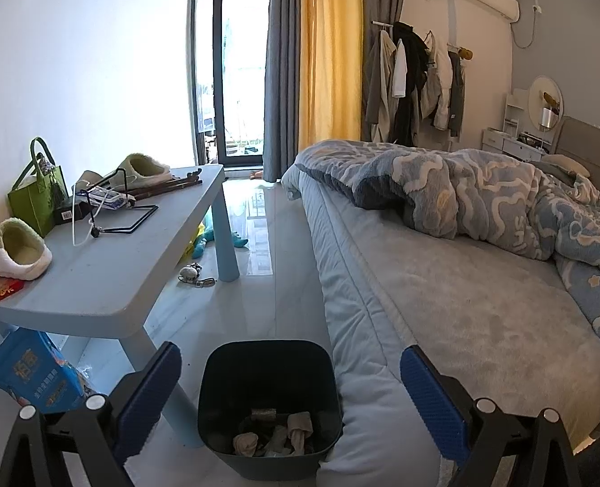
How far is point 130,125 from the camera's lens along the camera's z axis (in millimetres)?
1101

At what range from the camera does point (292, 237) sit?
4.535 feet

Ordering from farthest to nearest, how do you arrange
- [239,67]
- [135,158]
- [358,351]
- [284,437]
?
[239,67], [135,158], [284,437], [358,351]

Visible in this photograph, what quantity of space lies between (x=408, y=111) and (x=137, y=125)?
175.7cm

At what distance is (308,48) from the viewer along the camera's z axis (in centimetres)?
163.1

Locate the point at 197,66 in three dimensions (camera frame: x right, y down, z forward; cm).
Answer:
(-84.6, -154.7, 189.1)

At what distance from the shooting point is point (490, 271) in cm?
41.4

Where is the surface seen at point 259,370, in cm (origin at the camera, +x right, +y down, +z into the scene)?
(-8.1, 25.5, 50.9)

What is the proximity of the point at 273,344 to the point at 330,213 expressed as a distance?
38.6 cm

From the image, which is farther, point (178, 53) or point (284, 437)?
point (178, 53)

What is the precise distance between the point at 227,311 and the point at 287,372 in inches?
18.48

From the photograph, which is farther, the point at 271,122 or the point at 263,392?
the point at 271,122

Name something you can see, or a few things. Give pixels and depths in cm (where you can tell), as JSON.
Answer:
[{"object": "dark bin", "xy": [269, 375], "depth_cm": 52.0}, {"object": "fluffy slipper", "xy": [18, 252]}, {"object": "blue packet", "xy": [33, 370]}, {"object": "green bag", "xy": [36, 196]}]

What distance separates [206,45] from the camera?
71.28 inches

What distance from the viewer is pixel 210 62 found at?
1.90m

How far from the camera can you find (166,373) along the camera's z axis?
8.5cm

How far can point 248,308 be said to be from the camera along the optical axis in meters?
0.94

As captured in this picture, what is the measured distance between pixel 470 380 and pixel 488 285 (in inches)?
8.13
